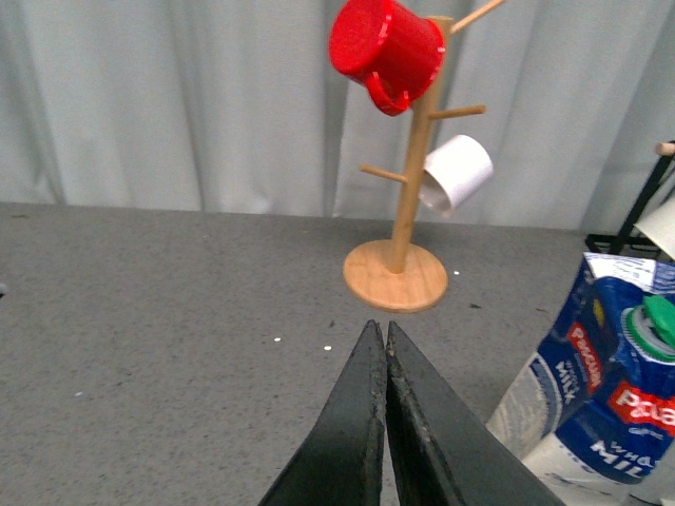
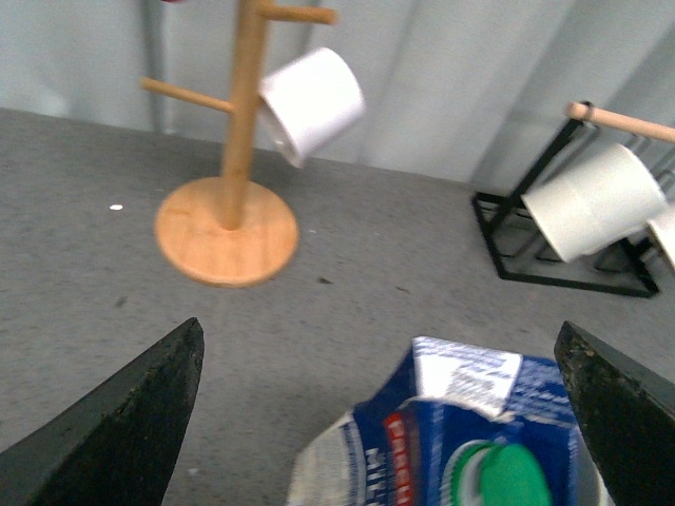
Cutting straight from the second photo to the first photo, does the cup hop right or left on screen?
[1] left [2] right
[2]
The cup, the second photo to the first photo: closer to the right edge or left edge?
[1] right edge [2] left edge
[1]
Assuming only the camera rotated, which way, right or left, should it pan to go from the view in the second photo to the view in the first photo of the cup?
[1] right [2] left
[2]
